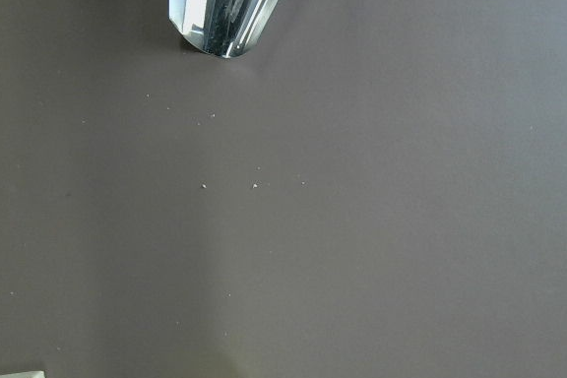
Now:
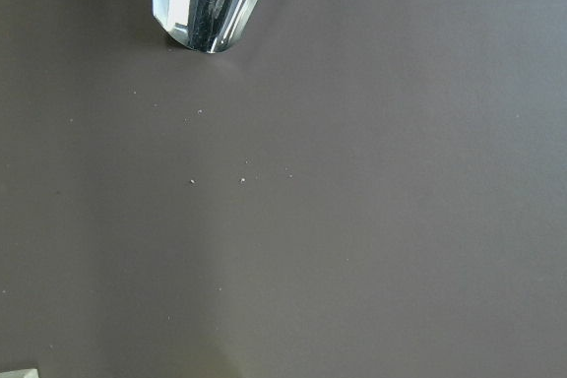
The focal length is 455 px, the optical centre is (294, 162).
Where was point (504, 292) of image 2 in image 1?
[514, 304]
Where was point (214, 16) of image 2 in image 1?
[230, 20]
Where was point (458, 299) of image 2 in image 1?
[468, 310]
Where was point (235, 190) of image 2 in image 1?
[247, 196]
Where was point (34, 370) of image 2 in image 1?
[41, 372]
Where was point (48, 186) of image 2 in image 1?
[59, 187]
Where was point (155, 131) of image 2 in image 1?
[167, 134]
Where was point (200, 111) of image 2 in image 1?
[213, 116]
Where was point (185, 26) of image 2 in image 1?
[201, 28]
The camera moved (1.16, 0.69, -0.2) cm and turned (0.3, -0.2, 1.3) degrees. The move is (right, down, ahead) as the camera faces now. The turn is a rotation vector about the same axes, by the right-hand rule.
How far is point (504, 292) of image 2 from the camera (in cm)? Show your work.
Same point in image 1: (514, 304)
Lens distortion: small
Corrected for the turn = (514, 304) rotated by (-0.3, 0.2, -1.3) degrees = (520, 302)
Disparity in x = 520 − 504 = 16 px
Pixels from centre = 520 − 294 = 226 px
Depth = (focal length × move right − pixels from centre × move ahead) / disparity = (455 × 1.16 − 226 × (-0.2)) / 16 = (527.8 − (-45.2)) / 16 = 573 / 16 = 35.8 cm
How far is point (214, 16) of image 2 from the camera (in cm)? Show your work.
Same point in image 1: (230, 20)
Lens distortion: small
Corrected for the turn = (230, 20) rotated by (-0.3, 0.2, -1.3) degrees = (229, 24)
Disparity in x = 229 − 214 = 15 px
Pixels from centre = 229 − 294 = -65 px
Depth = (focal length × move right − pixels from centre × move ahead) / disparity = (455 × 1.16 − (-65) × (-0.2)) / 15 = (527.8 − 13) / 15 = 514.8 / 15 = 34.3 cm
